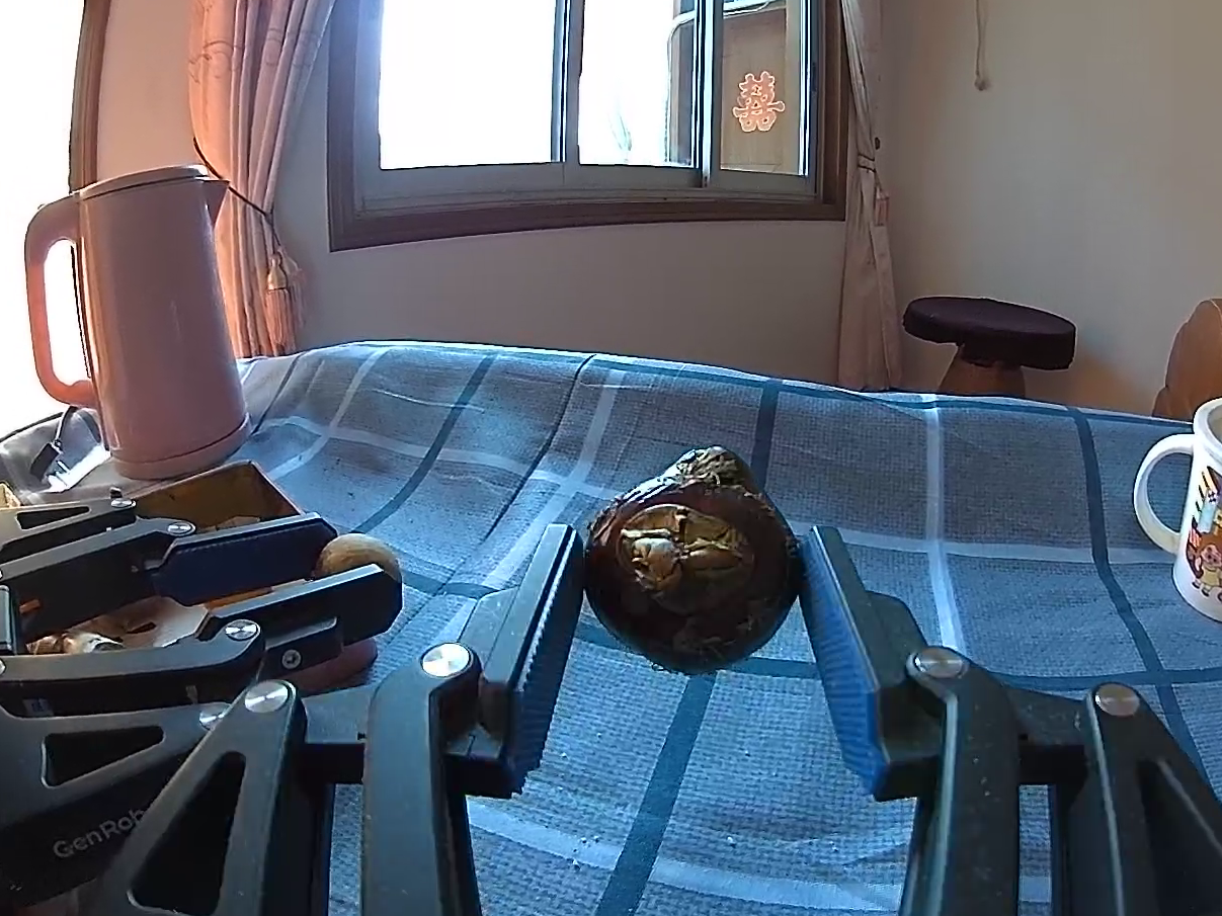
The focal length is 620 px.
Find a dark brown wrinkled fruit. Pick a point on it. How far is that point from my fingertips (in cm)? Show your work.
Where the fingertips would meet: pixel (691, 552), depth ≈ 12.9 cm
Dark brown wrinkled fruit: pixel (693, 567), depth ≈ 10.8 cm
Forward = object depth - fingertip depth = 10.8 - 12.9 = -2.1 cm
Right of the fingertips ≈ 0.0 cm
Down from the fingertips ≈ -0.3 cm
Straight-line distance = √(forward² + right² + down²) = √((-2.1)² + 0.0² + (-0.3)²) = 2.1 cm
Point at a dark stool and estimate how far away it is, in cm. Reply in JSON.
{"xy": [996, 338], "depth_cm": 174.5}
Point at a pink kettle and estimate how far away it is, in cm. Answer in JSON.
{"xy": [164, 380], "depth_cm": 34.4}
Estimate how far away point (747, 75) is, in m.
1.964
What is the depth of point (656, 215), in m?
1.643
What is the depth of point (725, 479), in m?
0.125
